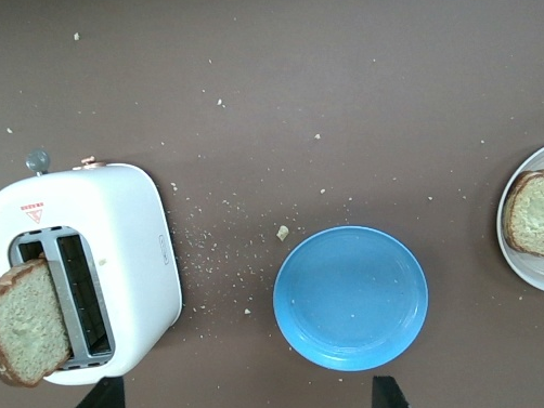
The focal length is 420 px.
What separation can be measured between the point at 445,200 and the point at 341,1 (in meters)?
0.275

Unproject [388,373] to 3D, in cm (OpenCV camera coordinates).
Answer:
(16.2, 23.6, 56.7)

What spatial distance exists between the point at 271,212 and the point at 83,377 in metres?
0.287

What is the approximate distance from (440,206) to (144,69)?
0.414 metres

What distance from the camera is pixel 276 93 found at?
1.742 ft

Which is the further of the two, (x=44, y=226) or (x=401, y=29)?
(x=401, y=29)

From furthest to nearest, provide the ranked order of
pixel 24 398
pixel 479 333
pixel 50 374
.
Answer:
pixel 24 398, pixel 479 333, pixel 50 374

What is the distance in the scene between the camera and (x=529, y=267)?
0.519 meters

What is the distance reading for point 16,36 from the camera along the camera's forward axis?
0.550 m

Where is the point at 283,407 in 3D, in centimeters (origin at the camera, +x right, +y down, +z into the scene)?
(1.7, 29.4, 58.8)

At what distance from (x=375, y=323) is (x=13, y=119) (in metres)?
0.554

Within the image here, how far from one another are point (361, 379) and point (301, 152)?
0.325 metres

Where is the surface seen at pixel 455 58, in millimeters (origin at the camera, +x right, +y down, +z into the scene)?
(220, -173, 507)

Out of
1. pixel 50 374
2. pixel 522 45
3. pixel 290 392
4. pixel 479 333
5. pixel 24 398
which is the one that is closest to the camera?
pixel 50 374

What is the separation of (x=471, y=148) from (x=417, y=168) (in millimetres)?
69

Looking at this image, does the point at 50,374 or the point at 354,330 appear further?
the point at 354,330

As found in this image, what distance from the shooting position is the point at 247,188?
55.0 cm

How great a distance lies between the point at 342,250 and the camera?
1.771 feet

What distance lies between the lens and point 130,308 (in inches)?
16.61

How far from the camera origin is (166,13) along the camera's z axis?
20.88 inches

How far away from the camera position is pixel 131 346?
42.5 cm

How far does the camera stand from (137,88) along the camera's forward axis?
1.790ft
